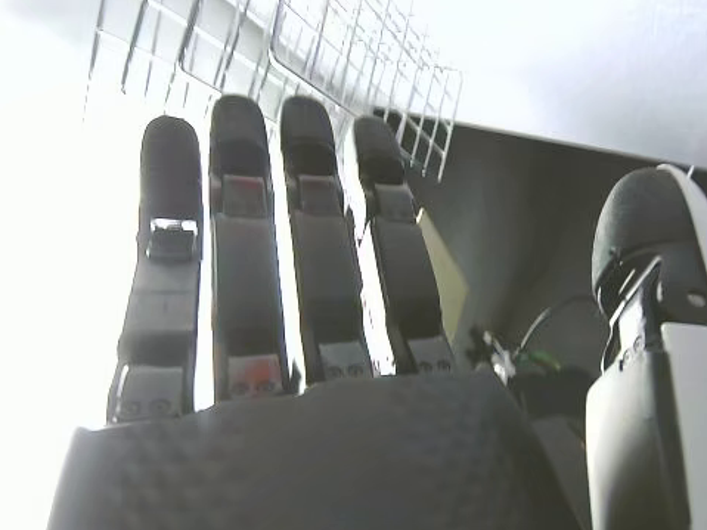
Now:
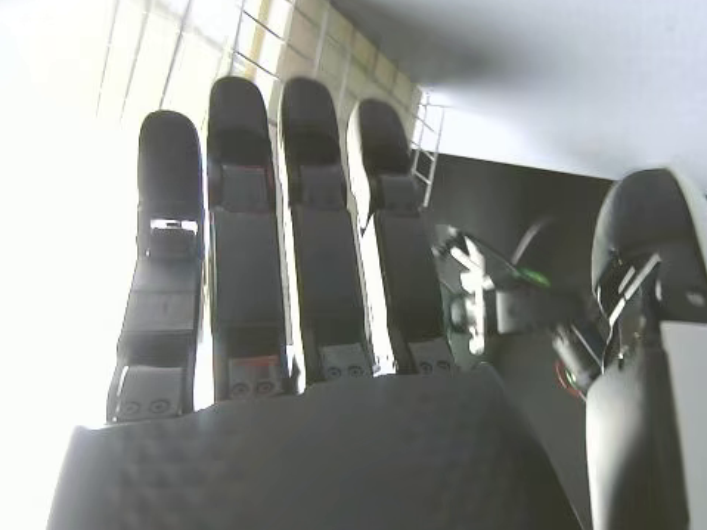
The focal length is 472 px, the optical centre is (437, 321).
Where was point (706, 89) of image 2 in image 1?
out of view
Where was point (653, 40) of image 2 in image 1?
out of view
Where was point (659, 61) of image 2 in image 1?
out of view
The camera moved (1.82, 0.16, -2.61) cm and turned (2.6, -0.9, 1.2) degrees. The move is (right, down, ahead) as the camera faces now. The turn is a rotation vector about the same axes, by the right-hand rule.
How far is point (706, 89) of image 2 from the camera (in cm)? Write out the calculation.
In image 1: out of view, so can't triangulate
Estimated depth ≈ 31.4 cm
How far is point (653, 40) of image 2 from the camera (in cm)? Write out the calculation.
In image 1: out of view, so can't triangulate
Estimated depth ≈ 27.8 cm
